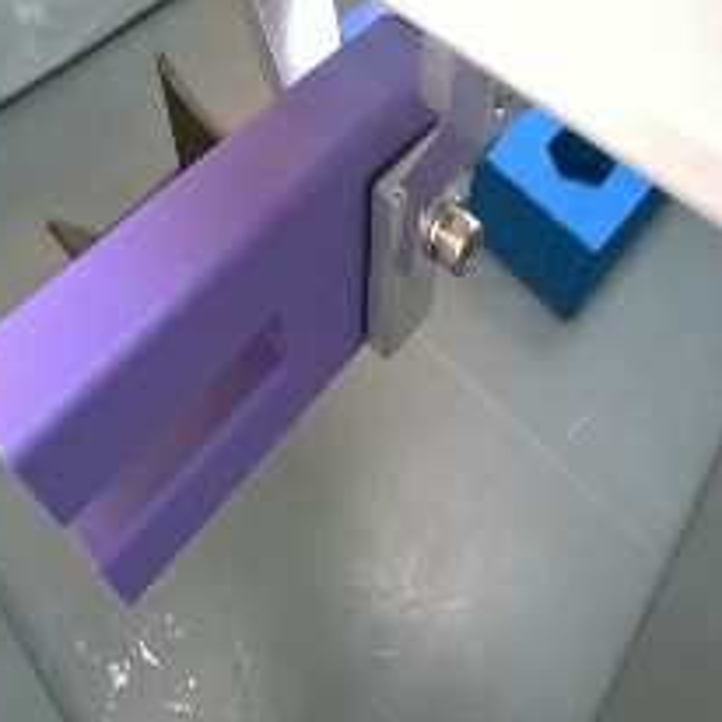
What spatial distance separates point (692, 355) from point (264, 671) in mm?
297

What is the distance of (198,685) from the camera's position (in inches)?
10.09

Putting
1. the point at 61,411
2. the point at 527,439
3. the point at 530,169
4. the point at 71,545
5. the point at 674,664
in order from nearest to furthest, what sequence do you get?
1. the point at 61,411
2. the point at 674,664
3. the point at 71,545
4. the point at 527,439
5. the point at 530,169

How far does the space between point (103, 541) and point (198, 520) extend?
0.85 inches

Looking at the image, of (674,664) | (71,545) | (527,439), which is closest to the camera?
(674,664)

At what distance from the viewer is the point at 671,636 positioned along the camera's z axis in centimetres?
26.0

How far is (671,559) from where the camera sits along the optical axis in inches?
11.62

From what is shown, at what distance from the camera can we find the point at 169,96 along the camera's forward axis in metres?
0.359

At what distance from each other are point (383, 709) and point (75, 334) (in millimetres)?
224

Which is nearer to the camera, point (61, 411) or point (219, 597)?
point (61, 411)

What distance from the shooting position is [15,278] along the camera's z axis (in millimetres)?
359

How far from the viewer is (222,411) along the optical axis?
0.372 feet

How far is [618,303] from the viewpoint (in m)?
0.371

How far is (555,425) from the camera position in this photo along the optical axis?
32.8 centimetres

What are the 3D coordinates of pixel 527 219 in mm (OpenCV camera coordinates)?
(104, -66, 349)

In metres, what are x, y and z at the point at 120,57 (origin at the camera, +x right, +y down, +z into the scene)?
(-0.209, -0.198, 0.470)

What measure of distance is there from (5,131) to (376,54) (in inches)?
16.88

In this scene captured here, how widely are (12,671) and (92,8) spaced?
1.349 ft

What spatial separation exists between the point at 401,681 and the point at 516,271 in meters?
0.215

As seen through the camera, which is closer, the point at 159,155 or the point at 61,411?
the point at 61,411

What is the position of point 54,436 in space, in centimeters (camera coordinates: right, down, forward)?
(-4.4, 0.8, 7.6)

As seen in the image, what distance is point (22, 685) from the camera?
23.8cm

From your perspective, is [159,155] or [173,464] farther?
[159,155]
